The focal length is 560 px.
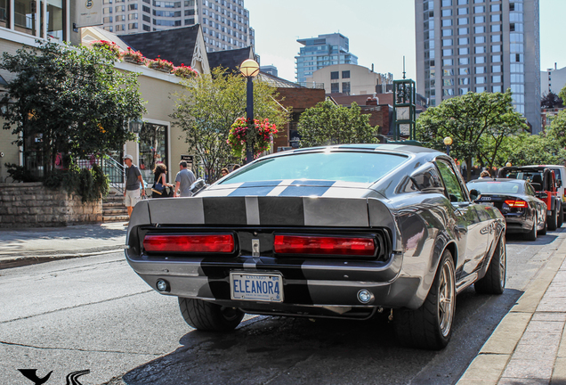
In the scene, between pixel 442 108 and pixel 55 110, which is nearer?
pixel 55 110

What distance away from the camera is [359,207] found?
10.7 ft

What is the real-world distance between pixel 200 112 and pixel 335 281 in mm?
21062

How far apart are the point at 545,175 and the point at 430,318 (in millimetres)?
14297

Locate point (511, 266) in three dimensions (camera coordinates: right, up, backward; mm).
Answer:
(3369, -1097, -8234)

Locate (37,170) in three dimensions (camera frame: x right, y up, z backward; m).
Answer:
(-7.52, 0.67, -17.11)

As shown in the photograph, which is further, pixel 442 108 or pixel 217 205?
pixel 442 108

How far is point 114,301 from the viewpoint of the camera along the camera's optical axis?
584 cm

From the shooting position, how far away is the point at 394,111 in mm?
27609

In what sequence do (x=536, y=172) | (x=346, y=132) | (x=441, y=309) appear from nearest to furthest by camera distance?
(x=441, y=309)
(x=536, y=172)
(x=346, y=132)

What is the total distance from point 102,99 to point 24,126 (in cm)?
224

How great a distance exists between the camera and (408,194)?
149 inches

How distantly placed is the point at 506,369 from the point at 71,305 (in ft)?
13.8

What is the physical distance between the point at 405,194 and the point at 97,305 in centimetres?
350

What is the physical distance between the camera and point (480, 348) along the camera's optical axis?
4.01 meters

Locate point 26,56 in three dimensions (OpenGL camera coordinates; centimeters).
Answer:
(-718, 380, -1561)

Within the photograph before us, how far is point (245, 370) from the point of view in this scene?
3523mm

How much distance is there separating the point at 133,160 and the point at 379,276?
19.9 metres

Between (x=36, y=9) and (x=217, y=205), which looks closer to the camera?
(x=217, y=205)

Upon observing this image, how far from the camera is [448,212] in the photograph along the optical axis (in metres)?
4.19

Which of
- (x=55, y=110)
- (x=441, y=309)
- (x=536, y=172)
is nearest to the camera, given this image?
(x=441, y=309)

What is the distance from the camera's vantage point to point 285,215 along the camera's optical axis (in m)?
3.40

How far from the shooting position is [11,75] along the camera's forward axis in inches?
650
